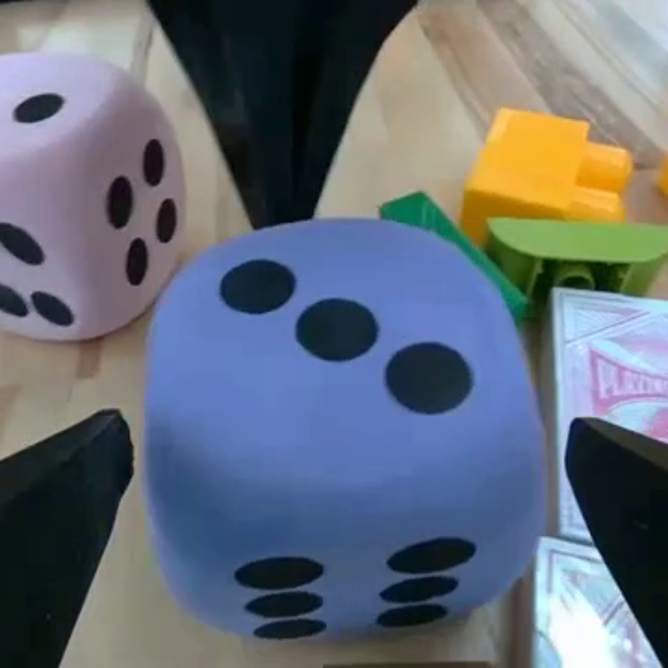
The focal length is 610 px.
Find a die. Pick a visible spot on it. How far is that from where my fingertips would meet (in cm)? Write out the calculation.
Where the fingertips would meet: at (352, 440), depth ~ 10.9 cm
Die: at (338, 436), depth ~ 10.9 cm
Ahead = object depth - fingertip depth = 10.9 - 10.9 = 0.0 cm
Right of the fingertips ~ -0.2 cm
Down from the fingertips ~ -0.1 cm
Straight-line distance = sqrt(ahead**2 + right**2 + down**2) = sqrt(0.0**2 + (-0.2)**2 + (-0.1)**2) = 0.2 cm
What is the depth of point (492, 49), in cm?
36.6
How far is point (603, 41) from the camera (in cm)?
36.3
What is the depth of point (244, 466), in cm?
10.9
